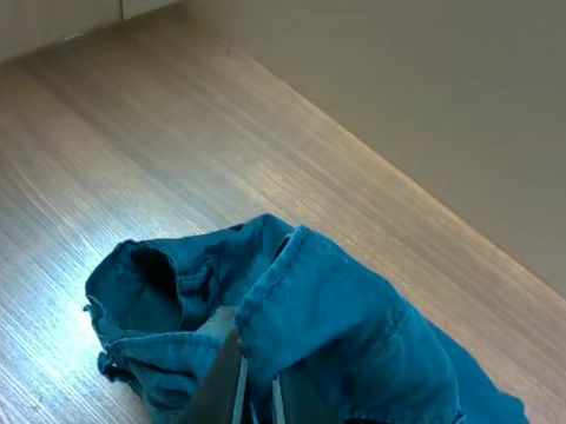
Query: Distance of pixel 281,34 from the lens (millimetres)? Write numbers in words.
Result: five hundred forty-seven millimetres
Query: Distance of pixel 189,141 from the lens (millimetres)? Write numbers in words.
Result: four hundred eighty-three millimetres
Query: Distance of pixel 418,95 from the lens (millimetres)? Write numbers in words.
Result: four hundred seventy-two millimetres
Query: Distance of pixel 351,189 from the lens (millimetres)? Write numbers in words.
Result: five hundred nine millimetres
